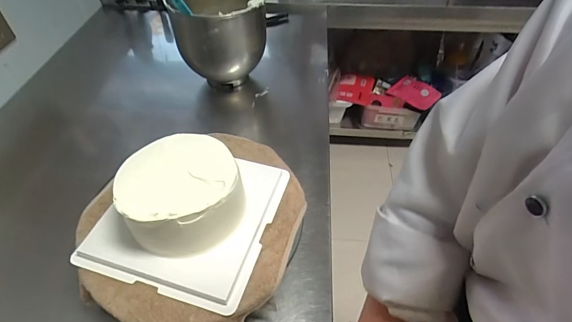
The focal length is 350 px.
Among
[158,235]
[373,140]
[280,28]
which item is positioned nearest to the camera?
[158,235]

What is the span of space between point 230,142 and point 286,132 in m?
0.202

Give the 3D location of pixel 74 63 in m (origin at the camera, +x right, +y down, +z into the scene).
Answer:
(-0.714, -0.330, 1.173)

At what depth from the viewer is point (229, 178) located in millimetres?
436

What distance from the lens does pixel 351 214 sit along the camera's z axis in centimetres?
149.8

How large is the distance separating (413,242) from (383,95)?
4.423 ft

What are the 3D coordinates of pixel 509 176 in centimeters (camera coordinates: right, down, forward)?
(15.8, 1.1, 24.5)

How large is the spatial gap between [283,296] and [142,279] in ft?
0.674

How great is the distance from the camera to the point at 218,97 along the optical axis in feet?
3.019

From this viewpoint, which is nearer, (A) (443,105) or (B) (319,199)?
(A) (443,105)

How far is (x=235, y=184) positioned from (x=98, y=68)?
1.075m

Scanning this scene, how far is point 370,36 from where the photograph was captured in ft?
5.732

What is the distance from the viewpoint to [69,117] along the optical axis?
4.096 feet

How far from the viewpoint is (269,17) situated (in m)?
1.139

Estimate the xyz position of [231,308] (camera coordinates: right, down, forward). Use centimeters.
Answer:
(-6.5, 17.6, 41.5)

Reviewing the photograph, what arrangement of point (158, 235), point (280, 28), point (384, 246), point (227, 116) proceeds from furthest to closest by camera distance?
point (280, 28) > point (227, 116) > point (158, 235) > point (384, 246)

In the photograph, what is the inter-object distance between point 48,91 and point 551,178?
1376 mm

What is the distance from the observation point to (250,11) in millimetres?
724

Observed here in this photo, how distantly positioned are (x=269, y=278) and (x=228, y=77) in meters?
0.541

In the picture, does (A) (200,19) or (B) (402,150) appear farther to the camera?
(B) (402,150)

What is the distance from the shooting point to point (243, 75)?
0.864 m

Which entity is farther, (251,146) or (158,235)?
(251,146)

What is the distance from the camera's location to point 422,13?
1150mm
